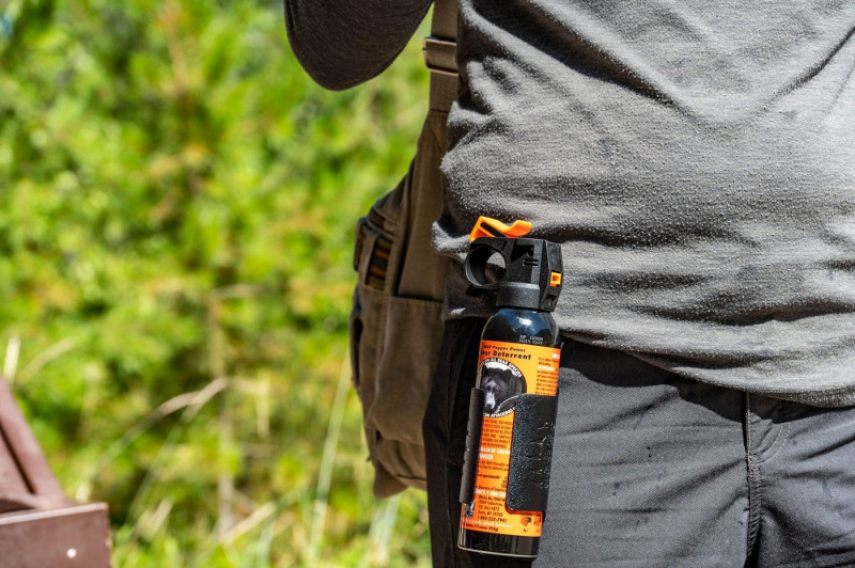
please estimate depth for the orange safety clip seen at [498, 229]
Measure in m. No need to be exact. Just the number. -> 0.97
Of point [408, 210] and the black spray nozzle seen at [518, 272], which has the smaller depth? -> black spray nozzle seen at [518, 272]
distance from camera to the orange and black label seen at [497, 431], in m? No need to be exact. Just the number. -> 0.94
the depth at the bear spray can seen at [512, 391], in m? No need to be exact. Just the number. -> 0.94
